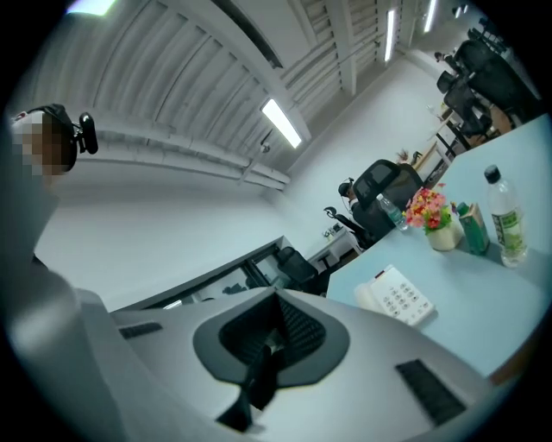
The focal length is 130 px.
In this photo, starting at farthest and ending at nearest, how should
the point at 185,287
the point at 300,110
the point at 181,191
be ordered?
the point at 300,110 → the point at 181,191 → the point at 185,287

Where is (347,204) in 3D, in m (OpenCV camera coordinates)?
(1.633, -0.386, 2.764)

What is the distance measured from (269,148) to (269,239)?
5.173ft

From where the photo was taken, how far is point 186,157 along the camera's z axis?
1230mm

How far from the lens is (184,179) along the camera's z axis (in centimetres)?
171.6

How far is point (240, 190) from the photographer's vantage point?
2.879 meters

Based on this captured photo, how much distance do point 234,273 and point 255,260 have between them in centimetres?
46.9

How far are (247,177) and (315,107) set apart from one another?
2.378 meters

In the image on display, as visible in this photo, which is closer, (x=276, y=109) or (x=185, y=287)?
(x=185, y=287)

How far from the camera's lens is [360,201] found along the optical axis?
74.7 centimetres

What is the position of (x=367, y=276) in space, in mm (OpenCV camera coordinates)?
(420, 255, 498)

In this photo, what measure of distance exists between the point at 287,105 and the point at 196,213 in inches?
86.43

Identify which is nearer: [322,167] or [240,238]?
[240,238]

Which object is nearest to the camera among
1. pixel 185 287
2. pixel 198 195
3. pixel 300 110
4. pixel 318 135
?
pixel 185 287

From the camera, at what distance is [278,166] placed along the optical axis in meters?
3.416

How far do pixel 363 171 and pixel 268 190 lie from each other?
7.920 ft

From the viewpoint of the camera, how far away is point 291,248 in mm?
2118

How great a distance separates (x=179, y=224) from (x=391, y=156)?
403.3 cm

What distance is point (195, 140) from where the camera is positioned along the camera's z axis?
1.088 metres

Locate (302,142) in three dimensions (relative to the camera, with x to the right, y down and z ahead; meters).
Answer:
(0.664, -1.993, 2.964)

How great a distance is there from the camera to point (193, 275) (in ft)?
3.395

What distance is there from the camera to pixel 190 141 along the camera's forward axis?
1044 millimetres

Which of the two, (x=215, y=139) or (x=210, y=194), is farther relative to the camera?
(x=210, y=194)
